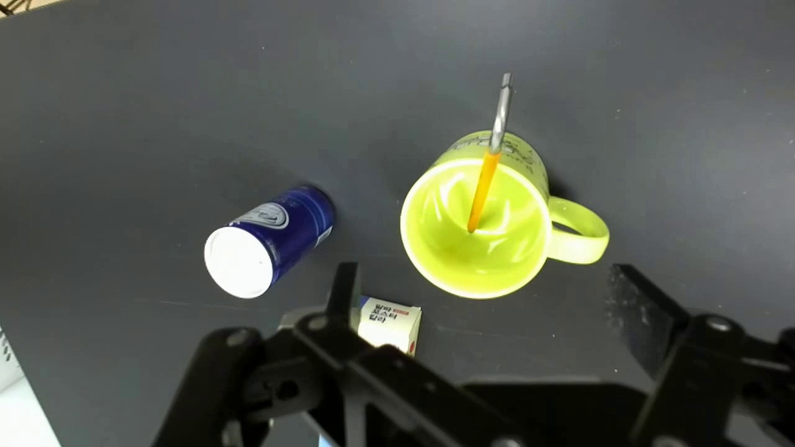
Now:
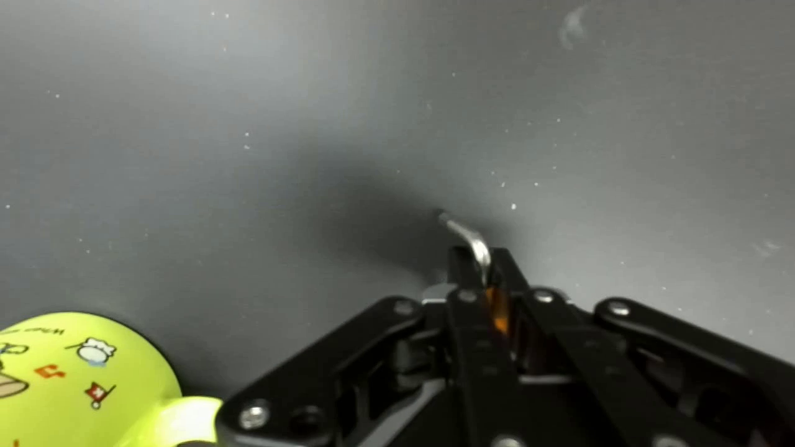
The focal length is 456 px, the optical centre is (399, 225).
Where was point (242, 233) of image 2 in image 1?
[604, 165]
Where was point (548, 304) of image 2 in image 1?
on the gripper
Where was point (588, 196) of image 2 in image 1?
out of view
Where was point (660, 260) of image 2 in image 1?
out of view
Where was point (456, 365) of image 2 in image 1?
on the gripper
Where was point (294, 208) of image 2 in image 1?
[638, 151]
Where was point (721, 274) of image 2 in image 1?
out of view
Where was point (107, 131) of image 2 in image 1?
[538, 107]
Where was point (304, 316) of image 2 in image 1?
[633, 214]
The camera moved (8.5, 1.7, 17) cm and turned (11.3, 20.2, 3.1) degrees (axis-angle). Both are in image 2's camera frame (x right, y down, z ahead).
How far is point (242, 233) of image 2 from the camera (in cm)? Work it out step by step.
Match in image 1: (604, 165)
Lens distortion: small
Without the rotation = (604, 165) rotated by (-11.3, -20.2, -3.1) degrees = (429, 252)
Disparity in x = 429 − 242 = 187 px
Pixels from centre = 429 − 399 = 30 px
Depth = (focal length × move right − pixels from centre × move ahead) ÷ disparity = (456 × 8.5 − 30 × 17) ÷ 187 = (3876 − 510) ÷ 187 = 3366 ÷ 187 = 18.0 cm
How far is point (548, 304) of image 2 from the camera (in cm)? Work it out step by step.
Match in image 1: it moves with the camera, so can't triangulate
Depth ≈ 12.4 cm
